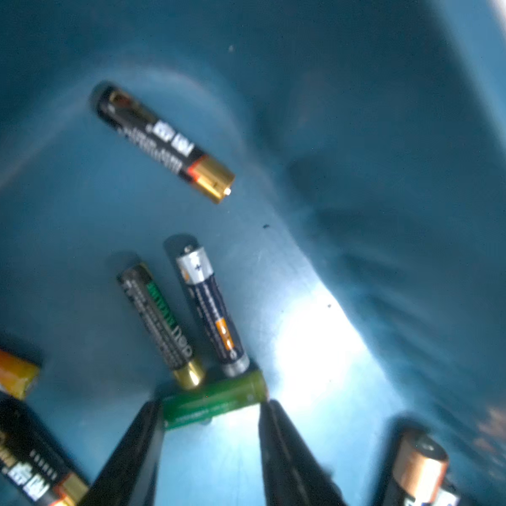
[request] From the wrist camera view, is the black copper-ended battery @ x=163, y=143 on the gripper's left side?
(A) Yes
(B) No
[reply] A
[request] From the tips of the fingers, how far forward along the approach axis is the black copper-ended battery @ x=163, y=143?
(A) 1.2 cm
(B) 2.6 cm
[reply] B
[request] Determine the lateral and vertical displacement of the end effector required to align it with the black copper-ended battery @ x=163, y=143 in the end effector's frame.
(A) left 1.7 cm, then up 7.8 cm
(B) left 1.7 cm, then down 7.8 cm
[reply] A
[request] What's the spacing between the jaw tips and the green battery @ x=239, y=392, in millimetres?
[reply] 9 mm
